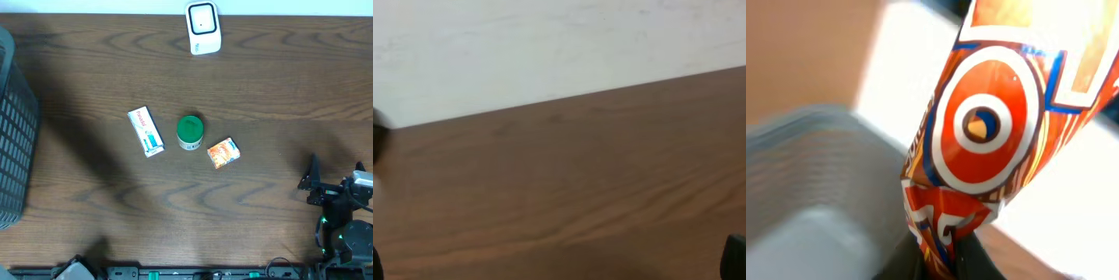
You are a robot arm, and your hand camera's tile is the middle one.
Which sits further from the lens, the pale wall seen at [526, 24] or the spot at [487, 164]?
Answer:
The pale wall seen at [526, 24]
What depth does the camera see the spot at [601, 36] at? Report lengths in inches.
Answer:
22.1 in
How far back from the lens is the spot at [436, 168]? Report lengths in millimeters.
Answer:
454 mm
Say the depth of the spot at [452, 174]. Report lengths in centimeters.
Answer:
43.8 cm
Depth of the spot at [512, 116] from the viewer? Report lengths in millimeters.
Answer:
567 mm
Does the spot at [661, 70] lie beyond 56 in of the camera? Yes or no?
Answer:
No
